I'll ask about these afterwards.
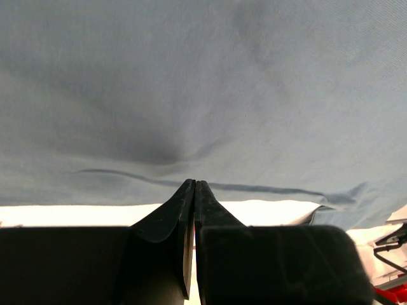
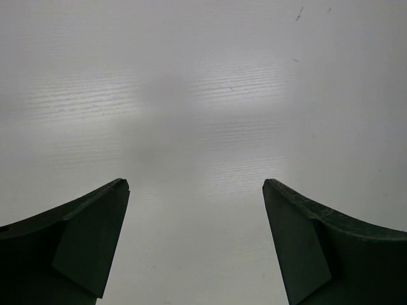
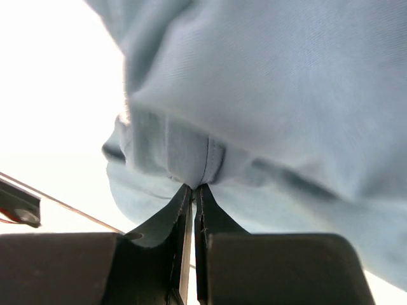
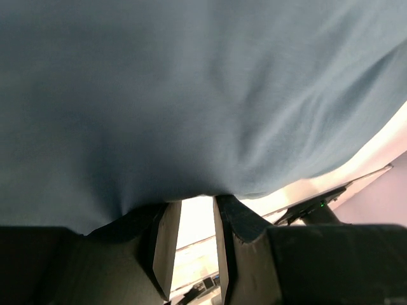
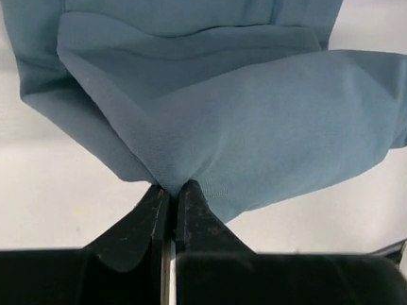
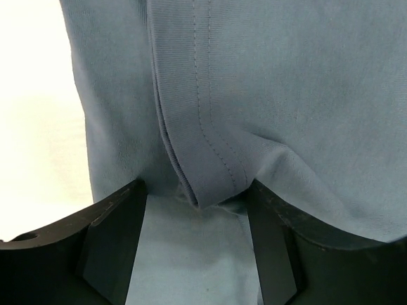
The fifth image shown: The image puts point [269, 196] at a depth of 19.6 cm.
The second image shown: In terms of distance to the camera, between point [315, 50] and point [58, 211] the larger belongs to point [315, 50].
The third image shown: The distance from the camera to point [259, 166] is 15.6 cm.
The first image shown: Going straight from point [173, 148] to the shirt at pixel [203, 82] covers 4.9 cm.
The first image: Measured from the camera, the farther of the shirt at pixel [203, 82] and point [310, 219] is point [310, 219].
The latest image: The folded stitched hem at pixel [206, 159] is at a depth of 13.1 cm.
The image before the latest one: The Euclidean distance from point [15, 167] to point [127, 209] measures 10.9 cm.
